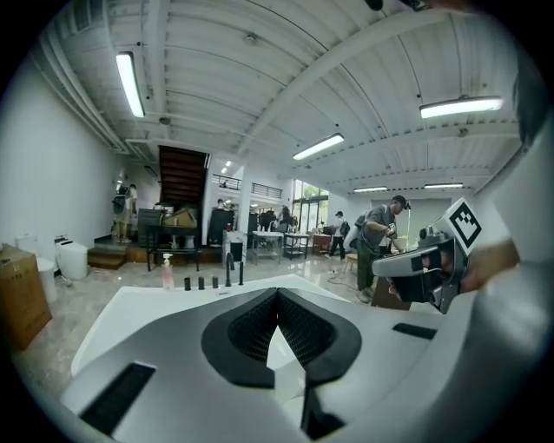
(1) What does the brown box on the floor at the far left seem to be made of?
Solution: Cardboard
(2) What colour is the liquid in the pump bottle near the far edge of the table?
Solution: The liquid in the pump bottle is pink.
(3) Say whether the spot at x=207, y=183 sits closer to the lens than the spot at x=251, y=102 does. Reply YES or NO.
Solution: NO
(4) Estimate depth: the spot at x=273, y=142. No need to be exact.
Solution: 9 ft
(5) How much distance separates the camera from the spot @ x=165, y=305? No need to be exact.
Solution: 2 ft
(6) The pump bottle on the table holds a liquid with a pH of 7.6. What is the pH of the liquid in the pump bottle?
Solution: The liquid in the pump bottle has a pH of 7.6.
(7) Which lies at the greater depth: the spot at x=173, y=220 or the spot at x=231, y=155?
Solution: the spot at x=231, y=155
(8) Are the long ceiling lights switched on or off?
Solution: The long ceiling lights are switched on.
